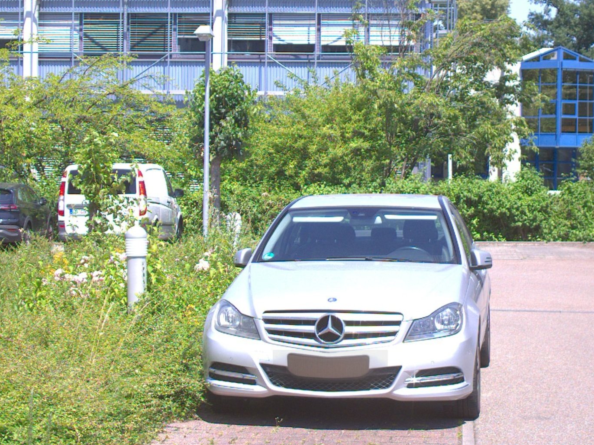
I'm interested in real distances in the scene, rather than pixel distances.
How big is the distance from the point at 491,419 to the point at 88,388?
301cm

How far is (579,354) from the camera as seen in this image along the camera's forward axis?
44.0 ft

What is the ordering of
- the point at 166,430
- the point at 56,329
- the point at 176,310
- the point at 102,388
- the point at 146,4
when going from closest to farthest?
1. the point at 102,388
2. the point at 166,430
3. the point at 56,329
4. the point at 176,310
5. the point at 146,4

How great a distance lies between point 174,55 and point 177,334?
121ft

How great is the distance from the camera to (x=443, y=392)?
29.5 feet

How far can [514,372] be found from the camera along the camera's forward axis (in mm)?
12180

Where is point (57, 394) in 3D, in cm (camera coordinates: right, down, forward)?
(-125, 89, 770)

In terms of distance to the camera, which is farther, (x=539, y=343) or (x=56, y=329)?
(x=539, y=343)

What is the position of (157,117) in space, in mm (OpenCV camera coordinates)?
(-3795, -2840, 40225)

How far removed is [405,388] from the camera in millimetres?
8986

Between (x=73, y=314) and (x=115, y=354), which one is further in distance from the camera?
(x=73, y=314)

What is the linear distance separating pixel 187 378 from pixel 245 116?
71.8ft

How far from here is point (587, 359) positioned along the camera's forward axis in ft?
43.5

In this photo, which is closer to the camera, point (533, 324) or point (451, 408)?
point (451, 408)

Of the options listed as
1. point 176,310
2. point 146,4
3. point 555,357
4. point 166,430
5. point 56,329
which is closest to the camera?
point 166,430

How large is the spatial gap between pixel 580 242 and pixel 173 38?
75.1 ft

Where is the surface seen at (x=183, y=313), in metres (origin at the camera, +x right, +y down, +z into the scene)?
(-0.85, 0.68, 11.14)

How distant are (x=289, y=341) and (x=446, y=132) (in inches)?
1122

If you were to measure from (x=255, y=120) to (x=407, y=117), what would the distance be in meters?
4.46

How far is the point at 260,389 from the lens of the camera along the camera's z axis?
9.15 metres

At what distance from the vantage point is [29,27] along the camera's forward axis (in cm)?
4677

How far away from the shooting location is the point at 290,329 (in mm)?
9085

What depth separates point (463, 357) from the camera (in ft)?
29.6
